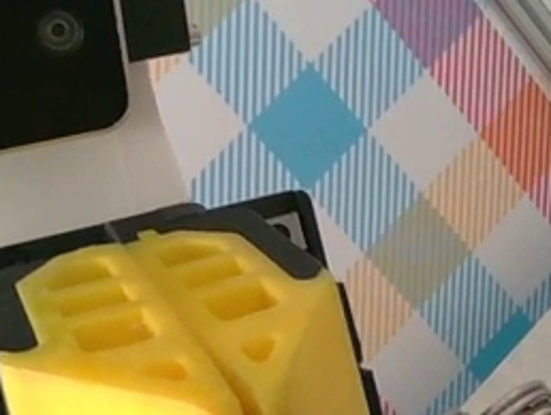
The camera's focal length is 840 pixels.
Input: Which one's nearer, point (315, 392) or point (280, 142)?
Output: Point (315, 392)
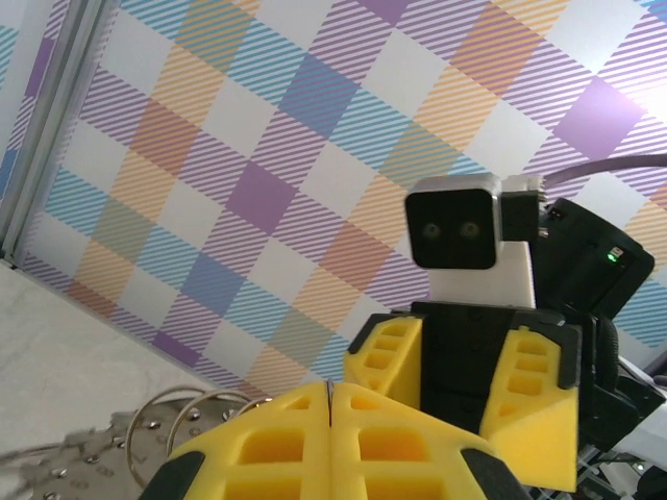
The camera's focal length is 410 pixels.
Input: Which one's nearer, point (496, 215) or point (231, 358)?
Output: Point (496, 215)
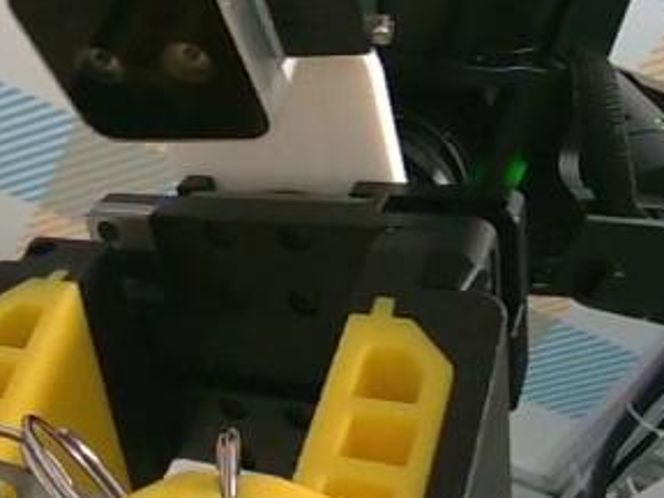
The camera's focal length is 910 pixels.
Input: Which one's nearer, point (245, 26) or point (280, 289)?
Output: Point (245, 26)
